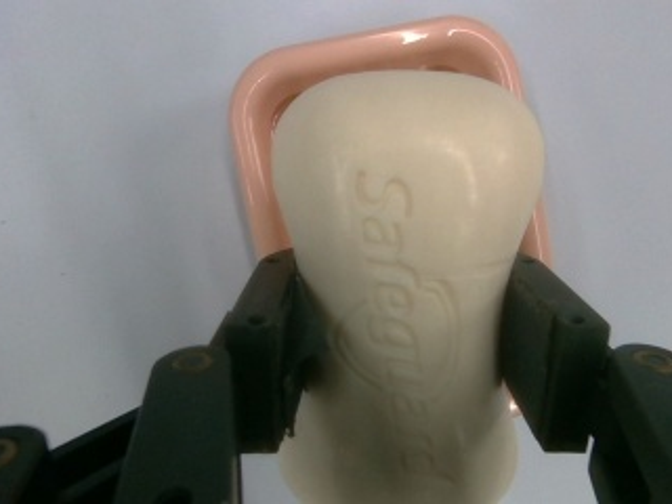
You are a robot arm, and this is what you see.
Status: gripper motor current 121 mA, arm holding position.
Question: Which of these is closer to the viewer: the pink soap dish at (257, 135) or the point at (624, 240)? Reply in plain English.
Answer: The nearer to the camera, of the pink soap dish at (257, 135) and the point at (624, 240), is the pink soap dish at (257, 135).

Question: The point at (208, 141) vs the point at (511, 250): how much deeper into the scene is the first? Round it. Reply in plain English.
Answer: Depth-wise, the point at (208, 141) exceeds the point at (511, 250) by 0.07 m.

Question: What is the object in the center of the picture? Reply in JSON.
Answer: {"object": "bar of soap"}

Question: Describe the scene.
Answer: A black gripper holds a cream bar of soap embossed with the word Safeguard. Behind it, a glossy pink dish sits on a plain, pale surface.

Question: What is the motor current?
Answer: 121 mA

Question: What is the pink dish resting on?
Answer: A pale, plain surface.

